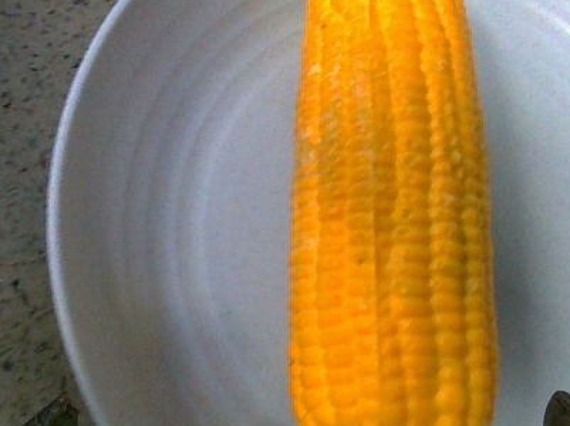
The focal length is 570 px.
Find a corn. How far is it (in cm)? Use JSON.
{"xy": [393, 310], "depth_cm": 12.7}
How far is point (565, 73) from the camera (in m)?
0.199
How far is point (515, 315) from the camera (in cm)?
18.0
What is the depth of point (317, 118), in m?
0.147
